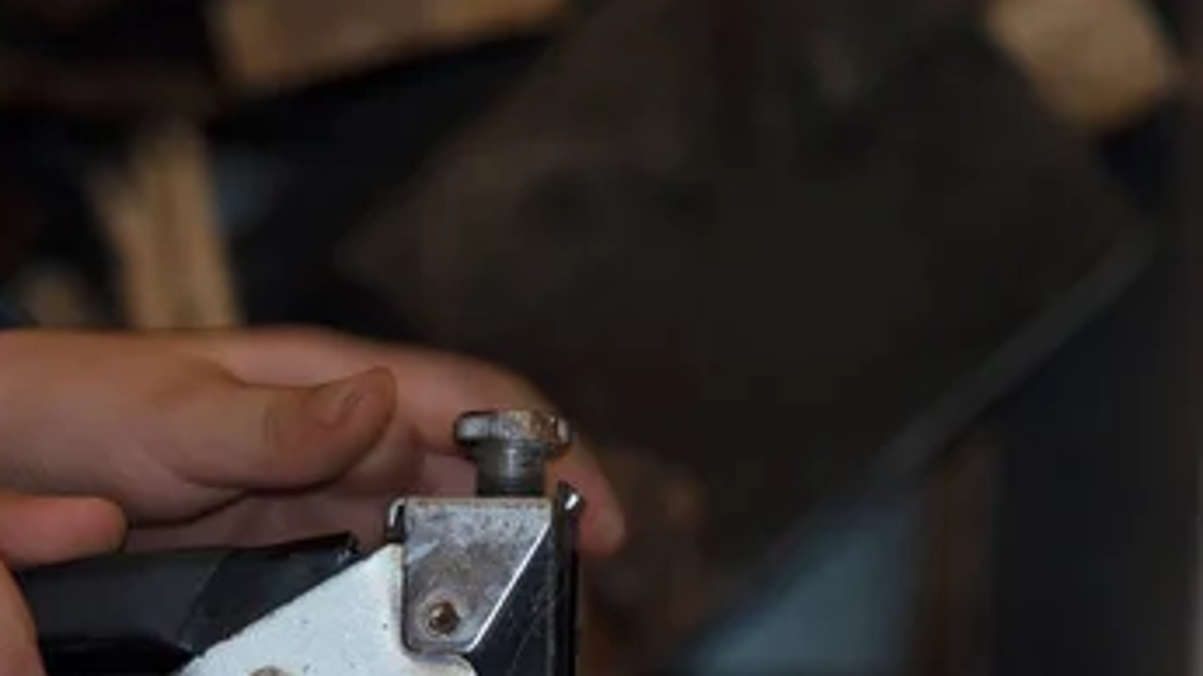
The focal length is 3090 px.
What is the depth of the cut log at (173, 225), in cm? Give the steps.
Edges: (141, 132), (186, 330)
True size ≈ 22.1 cm
Size in pixels = √((186 - 141)² + (330 - 132)²) = 203 px
Distance from the camera = focal length · true size / size in pixels = 3090 · 22.1 / 203 = 336.4 cm
